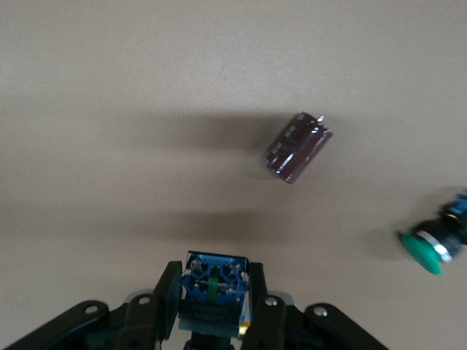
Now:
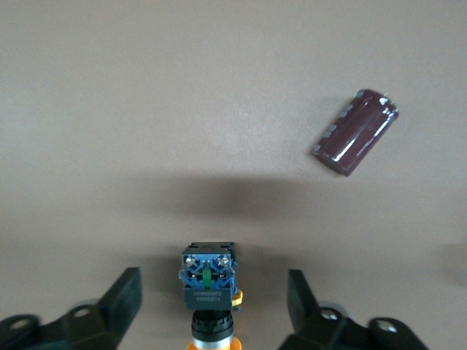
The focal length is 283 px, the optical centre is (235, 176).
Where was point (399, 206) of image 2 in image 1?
[336, 202]
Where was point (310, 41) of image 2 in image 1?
[261, 64]
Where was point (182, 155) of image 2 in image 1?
[155, 166]
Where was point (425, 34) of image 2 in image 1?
[361, 56]
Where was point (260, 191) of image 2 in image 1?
[222, 193]
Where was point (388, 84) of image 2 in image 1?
[329, 101]
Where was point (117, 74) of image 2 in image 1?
[90, 96]
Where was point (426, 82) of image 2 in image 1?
[361, 99]
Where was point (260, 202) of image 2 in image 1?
[223, 202]
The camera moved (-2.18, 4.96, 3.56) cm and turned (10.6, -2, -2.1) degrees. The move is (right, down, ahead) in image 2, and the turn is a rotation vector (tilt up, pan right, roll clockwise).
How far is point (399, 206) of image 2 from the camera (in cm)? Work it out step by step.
In image 1: (336, 202)
Lens distortion: small
With the camera's turn undone = (336, 202) rotated by (-10.6, 2, 2.1) degrees = (349, 261)
Disparity in y = 261 - 206 = 55 px
Pixels from centre = 261 - 176 = 85 px
Depth = (focal length · move down - pixels from centre · move ahead) / disparity = (283 · 4.96 - 85 · 3.56) / 55 = (1403.68 - 302.6) / 55 = 1101.08 / 55 = 20.0 cm
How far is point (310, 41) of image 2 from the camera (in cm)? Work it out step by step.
In image 1: (261, 64)
Lens distortion: small
With the camera's turn undone = (261, 64) rotated by (-10.6, 2, 2.1) degrees = (272, 122)
Disparity in y = 122 - 41 = 81 px
Pixels from centre = 122 - 176 = -54 px
Depth = (focal length · move down - pixels from centre · move ahead) / disparity = (283 · 4.96 - (-54) · 3.56) / 81 = (1403.68 - (-192.24)) / 81 = 1595.92 / 81 = 19.7 cm
